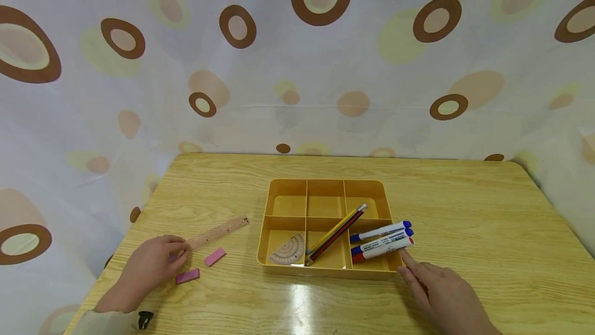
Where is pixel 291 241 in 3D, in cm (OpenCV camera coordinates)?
(0.0, 18.0, 51.2)

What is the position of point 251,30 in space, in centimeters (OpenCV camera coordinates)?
(-7.5, -28.4, 42.7)

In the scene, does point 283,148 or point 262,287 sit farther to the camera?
point 283,148

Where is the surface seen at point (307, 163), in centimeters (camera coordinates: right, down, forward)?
(4.6, -1.6, 68.2)

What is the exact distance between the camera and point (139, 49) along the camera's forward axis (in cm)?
44.5

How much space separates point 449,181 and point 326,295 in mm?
439

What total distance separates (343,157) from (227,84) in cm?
38.2

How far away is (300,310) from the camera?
0.424 meters

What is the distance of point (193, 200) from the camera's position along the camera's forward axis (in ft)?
1.990

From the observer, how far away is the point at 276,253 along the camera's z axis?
49.7 cm

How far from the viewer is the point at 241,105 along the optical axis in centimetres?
57.7

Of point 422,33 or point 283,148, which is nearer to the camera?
point 422,33

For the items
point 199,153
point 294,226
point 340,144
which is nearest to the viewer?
point 294,226

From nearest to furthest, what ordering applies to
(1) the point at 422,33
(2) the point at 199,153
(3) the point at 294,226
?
(1) the point at 422,33, (3) the point at 294,226, (2) the point at 199,153

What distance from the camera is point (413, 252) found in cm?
48.5

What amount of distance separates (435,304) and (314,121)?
47.0cm

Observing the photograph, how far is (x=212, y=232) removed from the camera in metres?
0.539

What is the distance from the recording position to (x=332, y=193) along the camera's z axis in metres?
0.524

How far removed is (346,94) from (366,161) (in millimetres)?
229

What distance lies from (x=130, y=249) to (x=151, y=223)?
74 mm

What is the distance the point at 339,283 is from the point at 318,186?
218mm

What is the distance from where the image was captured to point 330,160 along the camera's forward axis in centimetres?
67.7

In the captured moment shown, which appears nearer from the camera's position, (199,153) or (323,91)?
(323,91)
